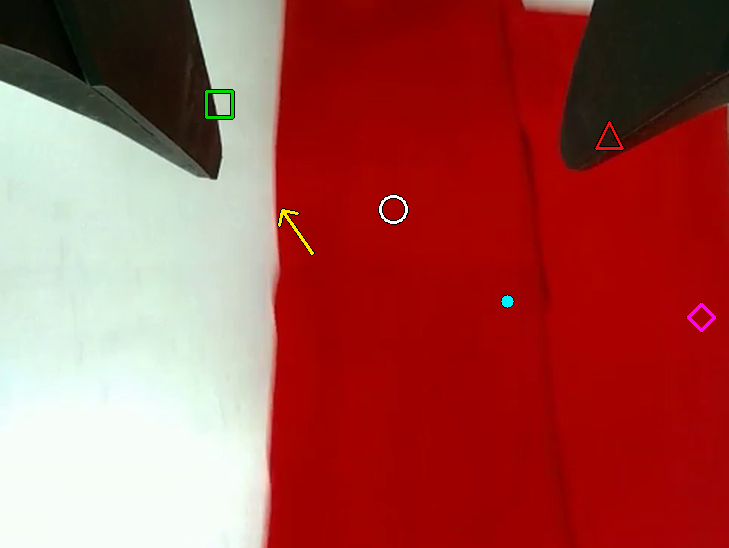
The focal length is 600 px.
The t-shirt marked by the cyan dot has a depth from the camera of 0.272 m.
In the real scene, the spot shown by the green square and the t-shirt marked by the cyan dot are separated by 0.154 m, point to point.
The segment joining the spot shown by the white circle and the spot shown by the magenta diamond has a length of 0.166 m.
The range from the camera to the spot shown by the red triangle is 0.118 m.
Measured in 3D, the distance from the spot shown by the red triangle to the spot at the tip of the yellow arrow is 0.159 m.
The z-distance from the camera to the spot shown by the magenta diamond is 0.294 m.
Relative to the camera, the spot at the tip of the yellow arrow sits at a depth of 0.253 m.
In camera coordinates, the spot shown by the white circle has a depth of 0.262 m.
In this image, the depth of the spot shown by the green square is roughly 0.251 m.
